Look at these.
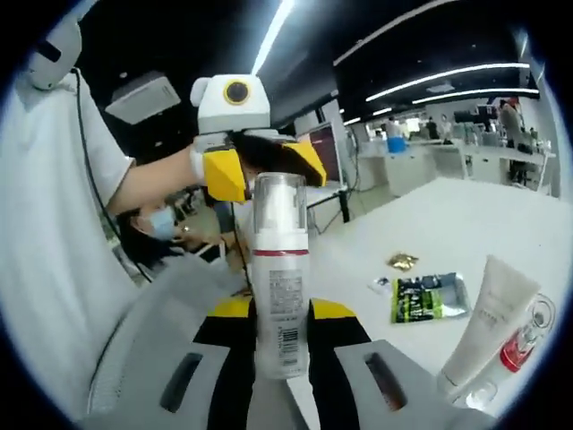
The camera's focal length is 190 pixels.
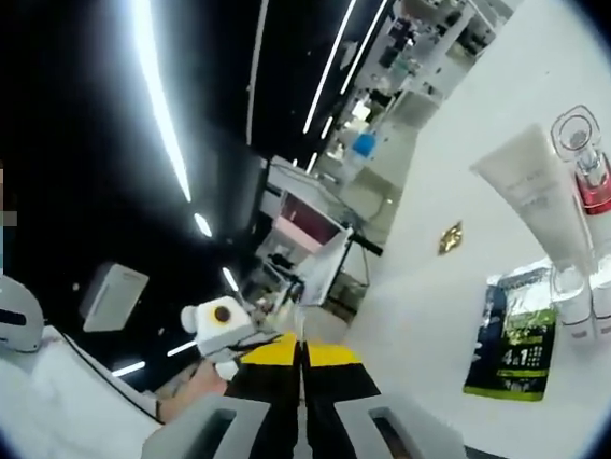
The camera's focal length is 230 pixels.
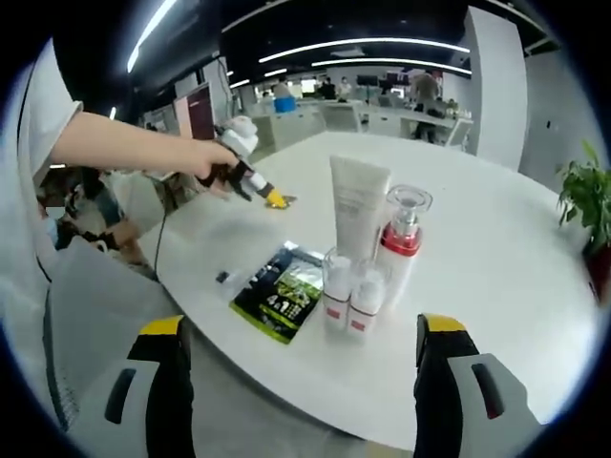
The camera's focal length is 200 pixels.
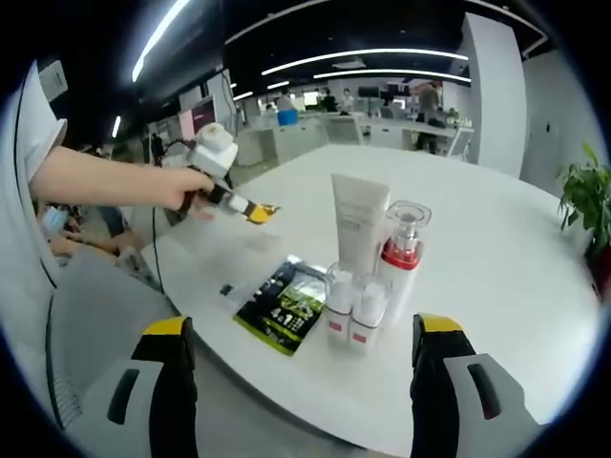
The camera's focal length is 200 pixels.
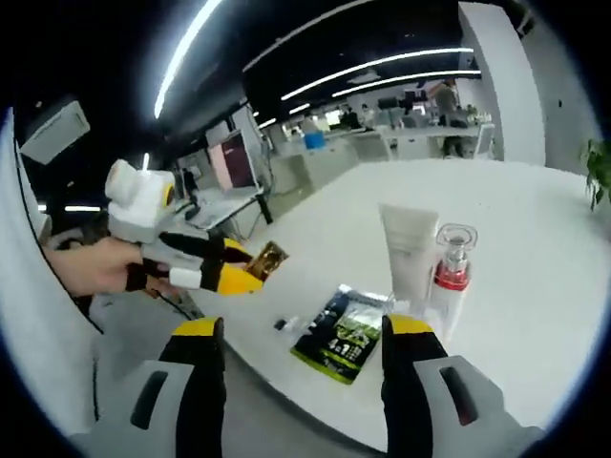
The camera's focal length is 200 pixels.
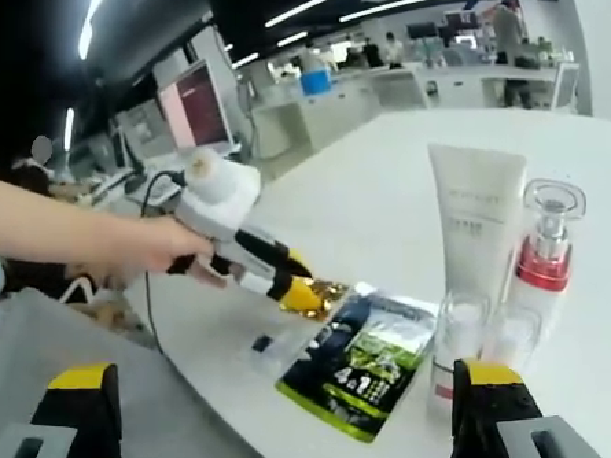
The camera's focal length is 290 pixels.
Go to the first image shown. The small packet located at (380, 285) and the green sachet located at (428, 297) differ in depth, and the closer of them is the green sachet.
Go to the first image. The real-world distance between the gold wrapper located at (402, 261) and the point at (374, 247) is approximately 10 cm.
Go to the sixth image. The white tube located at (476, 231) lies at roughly 15 cm from the camera.
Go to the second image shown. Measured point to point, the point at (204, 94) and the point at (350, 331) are 284 cm apart.
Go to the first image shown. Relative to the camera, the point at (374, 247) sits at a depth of 47 cm.
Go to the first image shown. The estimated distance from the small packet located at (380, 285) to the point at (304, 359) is 32 cm.
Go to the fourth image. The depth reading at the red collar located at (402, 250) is 16 cm.
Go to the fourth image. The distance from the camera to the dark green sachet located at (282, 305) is 29 cm.
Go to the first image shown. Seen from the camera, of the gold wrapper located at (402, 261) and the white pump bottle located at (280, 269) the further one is the gold wrapper.
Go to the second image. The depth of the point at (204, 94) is 221 cm.
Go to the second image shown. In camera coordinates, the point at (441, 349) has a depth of 25 cm.
